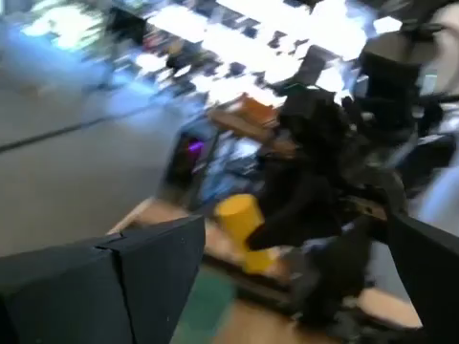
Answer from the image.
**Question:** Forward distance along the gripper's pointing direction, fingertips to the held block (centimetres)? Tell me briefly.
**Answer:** About 13cm.

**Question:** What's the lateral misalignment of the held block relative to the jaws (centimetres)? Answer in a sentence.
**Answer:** I'd say 3cm left.

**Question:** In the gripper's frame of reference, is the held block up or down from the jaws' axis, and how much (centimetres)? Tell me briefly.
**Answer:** Around 7cm down, I think.

